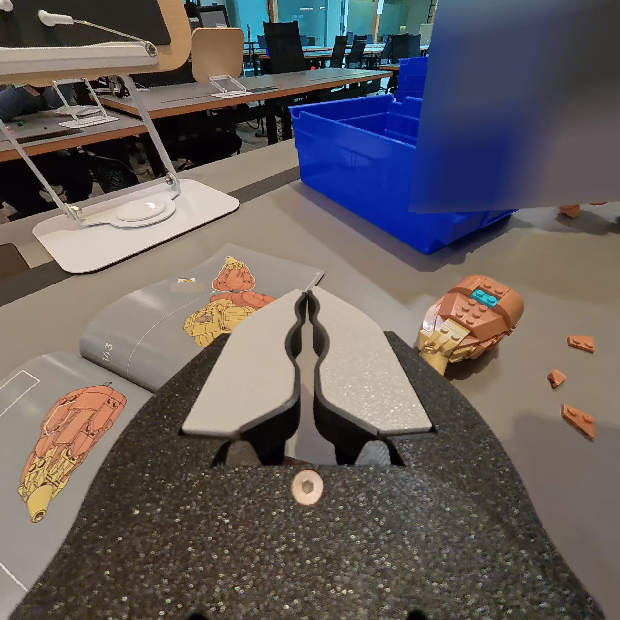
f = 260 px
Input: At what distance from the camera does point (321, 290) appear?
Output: Close to 12.1 centimetres.
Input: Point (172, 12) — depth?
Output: I'd estimate 32.2 centimetres.
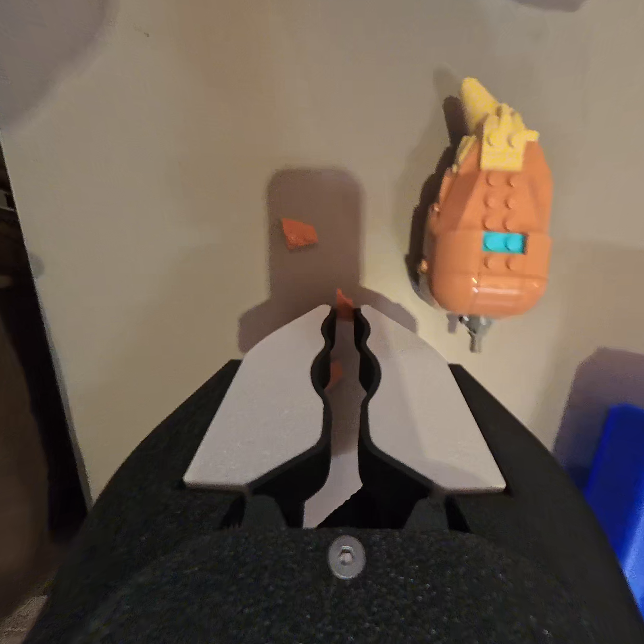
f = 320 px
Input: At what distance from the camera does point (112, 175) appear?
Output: Close to 18.0 centimetres.
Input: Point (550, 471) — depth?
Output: I'd estimate 6.3 centimetres.
